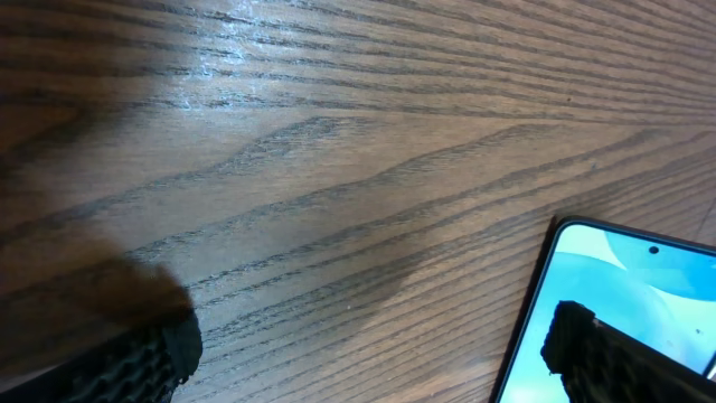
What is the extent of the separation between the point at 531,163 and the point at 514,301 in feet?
0.245

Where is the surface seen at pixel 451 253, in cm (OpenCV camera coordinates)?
(3.6, 2.0, 14.2)

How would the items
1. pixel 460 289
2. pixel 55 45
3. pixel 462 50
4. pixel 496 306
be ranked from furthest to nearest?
pixel 496 306 → pixel 460 289 → pixel 462 50 → pixel 55 45

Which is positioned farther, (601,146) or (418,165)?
(601,146)

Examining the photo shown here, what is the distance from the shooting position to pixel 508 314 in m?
0.183

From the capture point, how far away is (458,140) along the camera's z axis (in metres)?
0.122

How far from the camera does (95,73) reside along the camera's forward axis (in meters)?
0.069

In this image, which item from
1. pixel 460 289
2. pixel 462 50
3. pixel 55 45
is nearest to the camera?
pixel 55 45

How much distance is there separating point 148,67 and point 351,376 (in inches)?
4.84

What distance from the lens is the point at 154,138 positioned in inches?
3.06

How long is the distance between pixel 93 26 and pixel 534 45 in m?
0.124

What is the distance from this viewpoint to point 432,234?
0.132 metres

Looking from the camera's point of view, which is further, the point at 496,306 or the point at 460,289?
the point at 496,306

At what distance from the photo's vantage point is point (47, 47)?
0.064 m

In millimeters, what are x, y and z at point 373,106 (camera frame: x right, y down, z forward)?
(4, -26, 101)

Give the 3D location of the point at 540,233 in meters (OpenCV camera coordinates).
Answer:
(0.085, 0.014, 0.169)

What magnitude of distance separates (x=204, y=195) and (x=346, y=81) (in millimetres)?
46

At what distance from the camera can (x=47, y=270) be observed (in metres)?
0.077

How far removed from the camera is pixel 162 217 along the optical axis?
0.278ft

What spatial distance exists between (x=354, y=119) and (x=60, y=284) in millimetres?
79

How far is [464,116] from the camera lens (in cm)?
11.9

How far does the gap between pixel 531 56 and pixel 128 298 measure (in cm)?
14.1

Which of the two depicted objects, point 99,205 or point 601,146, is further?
point 601,146
